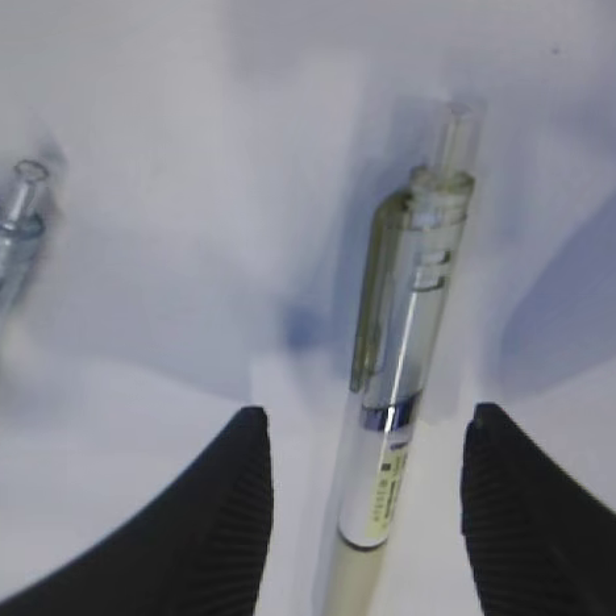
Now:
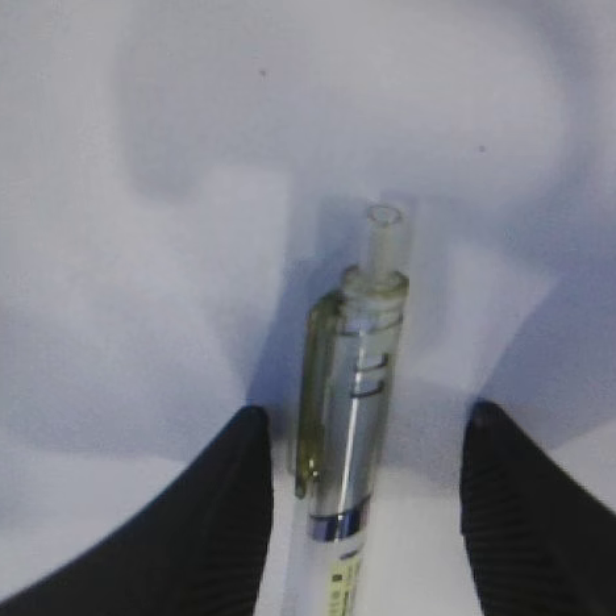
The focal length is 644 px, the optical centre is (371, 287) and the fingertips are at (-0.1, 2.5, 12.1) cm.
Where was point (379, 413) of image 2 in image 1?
[438, 308]
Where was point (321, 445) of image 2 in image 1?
[378, 341]
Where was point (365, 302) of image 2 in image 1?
[432, 197]
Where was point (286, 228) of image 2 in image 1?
[359, 123]
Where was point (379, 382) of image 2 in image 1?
[440, 278]
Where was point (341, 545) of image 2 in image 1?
[391, 436]
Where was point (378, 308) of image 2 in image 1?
[444, 204]
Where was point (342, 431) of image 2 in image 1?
[400, 324]
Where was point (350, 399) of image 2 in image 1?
[410, 293]
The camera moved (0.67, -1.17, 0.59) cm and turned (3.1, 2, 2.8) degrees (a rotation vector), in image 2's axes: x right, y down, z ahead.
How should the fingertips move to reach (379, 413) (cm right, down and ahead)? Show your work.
Match in image 1: (438, 308)
Lens distortion: small
Without the rotation = (438, 308) rotated by (-3.1, -2, -2.8) degrees = (417, 340)
Shift in y = 340 - 413 = -73 px
Pixels from centre = 340 - 287 = 53 px
Depth = (focal length · move down - pixels from centre · move ahead) / shift = (644 · (-1.17) - 53 · 0.59) / (-73) = (-753.48 - 31.27) / (-73) = -784.75 / (-73) = 10.8 cm
Right of the camera = (x - centre x) · depth / focal length = (379 - 371) · 10.8 / 644 = 0.1 cm
Down from the camera = (y - centre y) · depth / focal length = (413 - 287) · 10.8 / 644 = 2.1 cm
Offset = (right, down, depth) - fingertips = (0.1, 2.1, 10.8) - (-0.1, 2.5, 12.1) = (0.2, -0.4, -1.3) cm
Between the fingers? yes
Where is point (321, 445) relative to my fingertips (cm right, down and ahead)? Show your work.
Match in image 1: (378, 341)
Lens distortion: small
Without the rotation = (378, 341) rotated by (-3.1, -2, -2.8) degrees = (359, 376)
Shift in y = 376 - 445 = -69 px
Pixels from centre = 376 - 287 = 89 px
Depth = (focal length · move down - pixels from centre · move ahead) / shift = (644 · (-1.17) - 89 · 0.59) / (-69) = (-753.48 - 52.51) / (-69) = -805.99 / (-69) = 11.7 cm
Right of the camera = (x - centre x) · depth / focal length = (321 - 371) · 11.7 / 644 = -0.9 cm
Down from the camera = (y - centre y) · depth / focal length = (445 - 287) · 11.7 / 644 = 2.9 cm
Offset = (right, down, depth) - fingertips = (-0.9, 2.9, 11.7) - (-0.1, 2.5, 12.1) = (-0.8, 0.4, -0.4) cm
Between the fingers? yes
